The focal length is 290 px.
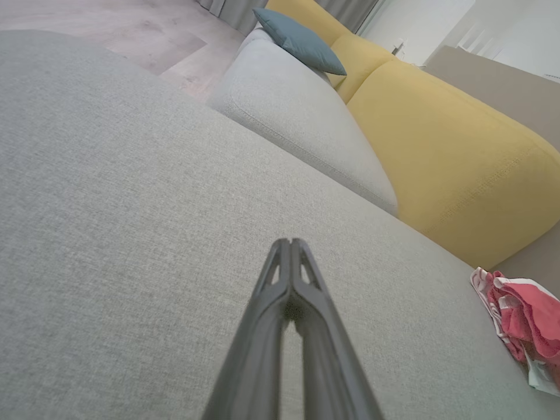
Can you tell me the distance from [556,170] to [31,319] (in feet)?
3.051

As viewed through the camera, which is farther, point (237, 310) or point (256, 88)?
point (256, 88)

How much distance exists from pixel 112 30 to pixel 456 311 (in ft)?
5.654

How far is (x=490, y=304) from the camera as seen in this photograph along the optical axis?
44.4cm

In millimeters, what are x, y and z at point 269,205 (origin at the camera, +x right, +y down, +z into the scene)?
(-11, -5, 299)

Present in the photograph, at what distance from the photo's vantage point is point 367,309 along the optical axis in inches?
10.58

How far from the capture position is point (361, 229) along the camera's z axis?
0.381 meters

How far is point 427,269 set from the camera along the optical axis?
1.361 feet

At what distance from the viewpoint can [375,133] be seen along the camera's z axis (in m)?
1.170

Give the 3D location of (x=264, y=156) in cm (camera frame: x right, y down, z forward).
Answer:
(-2.1, -7.3, 39.3)

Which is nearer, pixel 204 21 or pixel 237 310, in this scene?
pixel 237 310

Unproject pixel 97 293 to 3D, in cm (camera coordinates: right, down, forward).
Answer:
(-10.2, 4.6, 15.7)

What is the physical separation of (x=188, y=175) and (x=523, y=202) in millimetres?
781

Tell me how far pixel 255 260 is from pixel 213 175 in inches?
3.96

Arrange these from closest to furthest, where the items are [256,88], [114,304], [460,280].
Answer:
[114,304] → [460,280] → [256,88]

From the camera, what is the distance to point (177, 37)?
1.828 m

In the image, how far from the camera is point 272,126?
62.3cm

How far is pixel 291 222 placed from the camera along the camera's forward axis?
30.0cm

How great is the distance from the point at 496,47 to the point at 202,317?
86.74 inches

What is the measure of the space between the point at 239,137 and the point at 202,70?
4.869 ft

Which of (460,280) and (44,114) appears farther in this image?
(460,280)

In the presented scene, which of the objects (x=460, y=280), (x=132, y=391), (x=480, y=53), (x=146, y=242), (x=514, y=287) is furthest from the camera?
(x=480, y=53)

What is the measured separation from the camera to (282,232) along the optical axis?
0.279 meters
